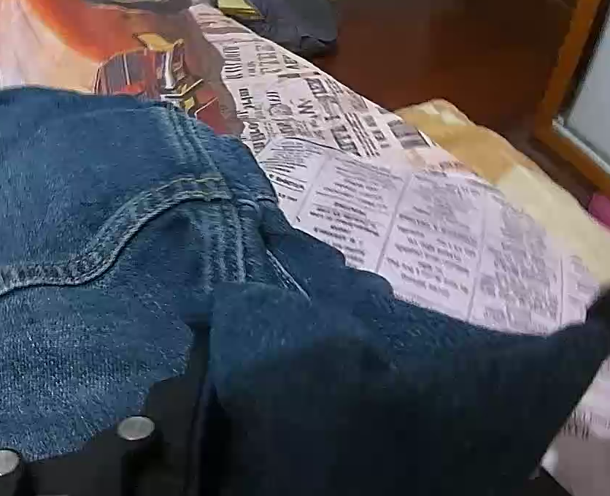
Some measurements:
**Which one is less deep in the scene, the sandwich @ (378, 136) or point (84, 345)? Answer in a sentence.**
I can't spot any sandwich.

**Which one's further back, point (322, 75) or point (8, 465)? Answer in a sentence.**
In this photo, of point (322, 75) and point (8, 465), the more distant one is point (322, 75).

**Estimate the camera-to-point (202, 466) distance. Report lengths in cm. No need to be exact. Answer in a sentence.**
From the viewpoint of this photo, point (202, 466) is 6 centimeters away.

